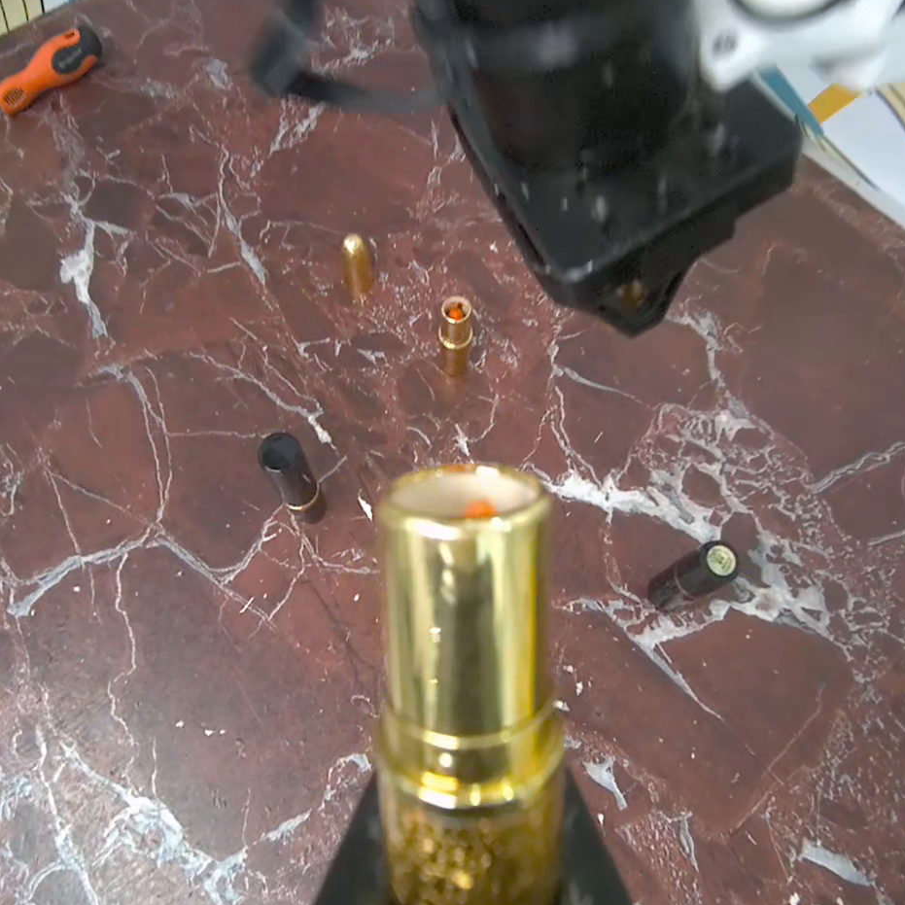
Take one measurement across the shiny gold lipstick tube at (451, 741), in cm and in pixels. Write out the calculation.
Physical span: about 1.8 cm
Edge pixels: (377, 743), (562, 739)
Span in pixels = sqrt((562 - 377)^2 + (743 - 739)^2) = 185 px
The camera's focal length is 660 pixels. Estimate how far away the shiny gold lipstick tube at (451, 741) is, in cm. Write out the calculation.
Depth = focal length * physical span / span in pixels = 660 * 1.8 / 185 = 6.4 cm
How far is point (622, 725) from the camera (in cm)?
33.8
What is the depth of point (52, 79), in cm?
48.0
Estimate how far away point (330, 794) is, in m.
0.321
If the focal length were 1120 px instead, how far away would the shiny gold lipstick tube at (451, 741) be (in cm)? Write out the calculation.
Depth = focal length * physical span / span in pixels = 1120 * 1.8 / 185 = 10.9 cm
